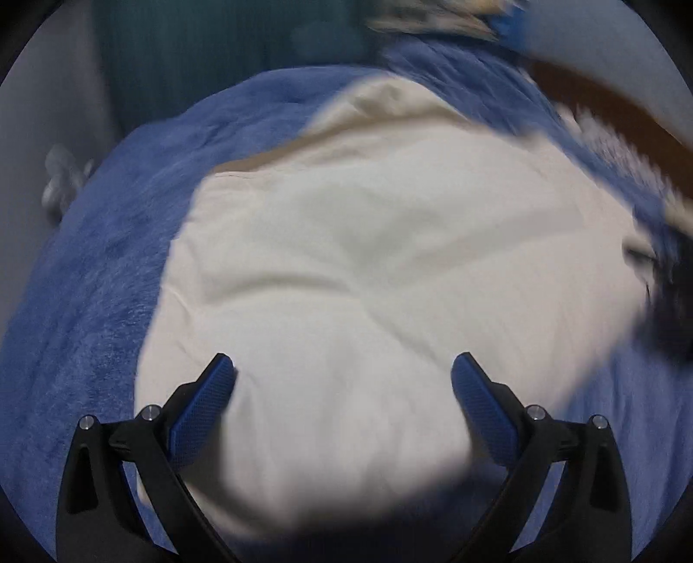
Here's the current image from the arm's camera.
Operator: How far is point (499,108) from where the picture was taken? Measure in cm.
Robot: Looks like 52.3cm.
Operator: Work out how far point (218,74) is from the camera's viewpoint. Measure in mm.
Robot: It's 1444mm away.
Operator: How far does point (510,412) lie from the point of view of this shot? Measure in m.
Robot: 0.065m from the camera.
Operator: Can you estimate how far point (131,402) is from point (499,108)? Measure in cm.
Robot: approx 89.9cm
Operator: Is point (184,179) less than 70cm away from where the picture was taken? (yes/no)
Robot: yes
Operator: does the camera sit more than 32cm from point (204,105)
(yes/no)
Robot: yes
